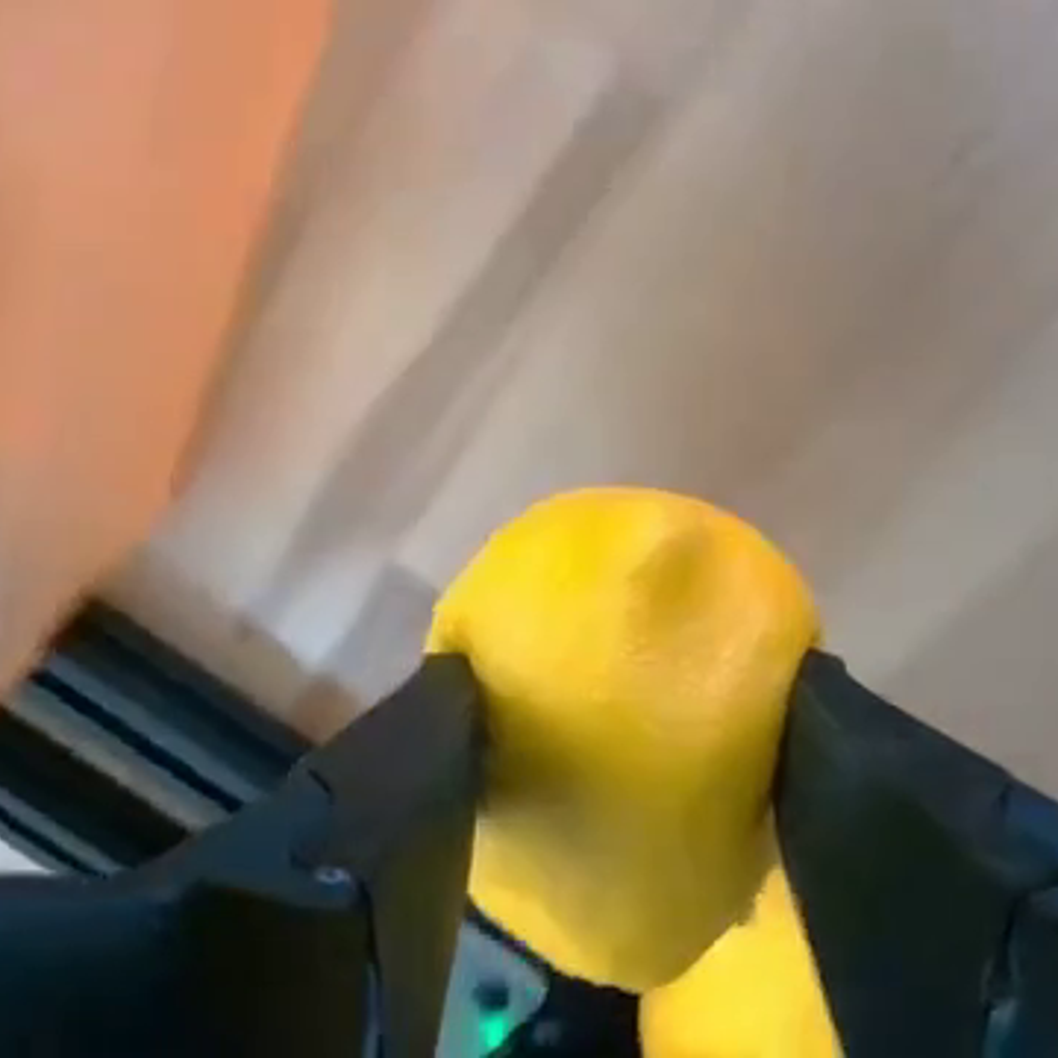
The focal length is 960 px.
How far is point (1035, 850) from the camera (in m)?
0.063
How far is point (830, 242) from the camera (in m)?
0.158
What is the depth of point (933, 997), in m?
0.068
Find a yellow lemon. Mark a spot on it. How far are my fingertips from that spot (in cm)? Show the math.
Where the fingertips would meet: at (623, 705), depth ≈ 11.0 cm
Yellow lemon: at (627, 615), depth ≈ 9.2 cm
Forward = object depth − fingertip depth = 9.2 − 11.0 = -1.8 cm
Right of the fingertips ≈ -0.1 cm
Down from the fingertips ≈ -1.2 cm
Total distance = √(forward² + right² + down²) = √((-1.8)² + (-0.1)² + (-1.2)²) = 2.2 cm
